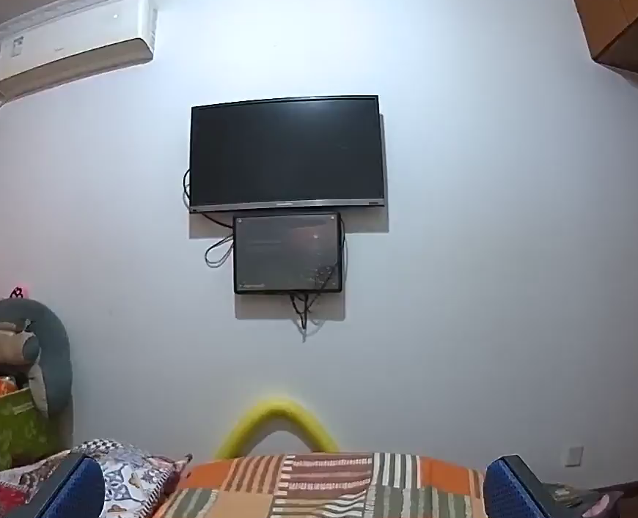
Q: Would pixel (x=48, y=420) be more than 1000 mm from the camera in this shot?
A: Yes.
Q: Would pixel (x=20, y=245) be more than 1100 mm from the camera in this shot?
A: Yes.
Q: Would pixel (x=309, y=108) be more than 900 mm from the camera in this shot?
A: Yes.
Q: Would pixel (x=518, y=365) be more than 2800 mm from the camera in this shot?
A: No.
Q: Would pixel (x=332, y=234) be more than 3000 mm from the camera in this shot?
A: No.
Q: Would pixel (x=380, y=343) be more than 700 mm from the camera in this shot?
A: Yes.
